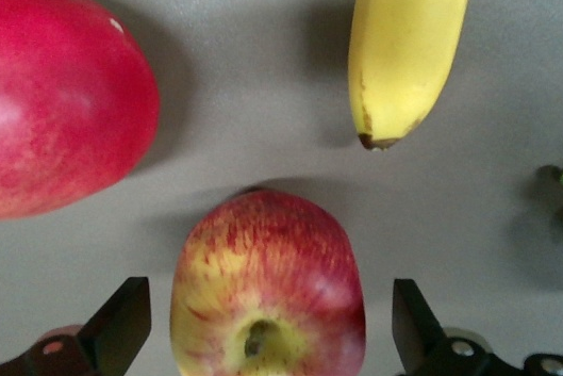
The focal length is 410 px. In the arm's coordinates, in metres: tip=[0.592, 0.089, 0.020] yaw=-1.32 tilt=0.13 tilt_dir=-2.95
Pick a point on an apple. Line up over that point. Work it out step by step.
Apple: pixel (268, 295)
Spot straight below the gripper: (271, 301)
Error right in the image ≈ 0.003 m
Error up in the image ≈ 0.026 m
Image right, in the arm's axes = (cos(yaw), sin(yaw)) = (cos(-1.32), sin(-1.32)) = (0.248, -0.969)
Image up, in the arm's axes = (-sin(yaw), cos(yaw)) = (0.969, 0.248)
Move = error right × image right + error up × image up = 0.003 × (0.248, -0.969) + 0.026 × (0.969, 0.248) = (0.026, 0.004) m
New position = tip + move = (0.592, 0.089) + (0.026, 0.004) = (0.618, 0.093) m
Length of the move = √(0.026² + 0.004²) = 0.026 m
Lined up already (within 0.02 m)? 0.026 ≥ 0.02, so no
